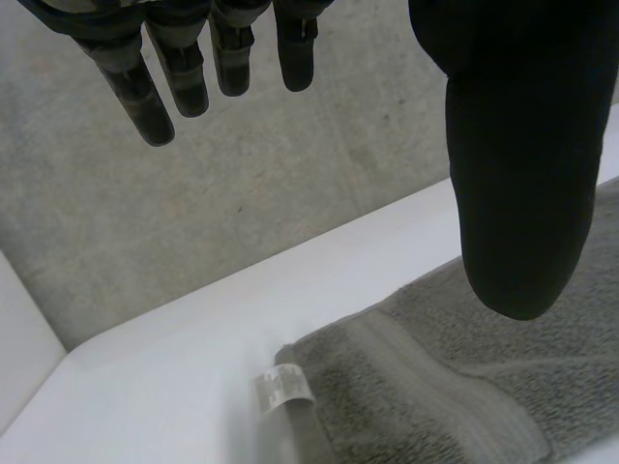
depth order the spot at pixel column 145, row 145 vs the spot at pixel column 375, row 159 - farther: the spot at pixel column 375, row 159
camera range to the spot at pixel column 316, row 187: 0.686 meters
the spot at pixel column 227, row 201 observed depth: 0.654 meters
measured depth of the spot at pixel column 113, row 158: 0.600 meters
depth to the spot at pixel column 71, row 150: 0.584 meters
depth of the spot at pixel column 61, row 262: 0.609 meters
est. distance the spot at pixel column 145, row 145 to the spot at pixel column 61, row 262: 0.234 meters
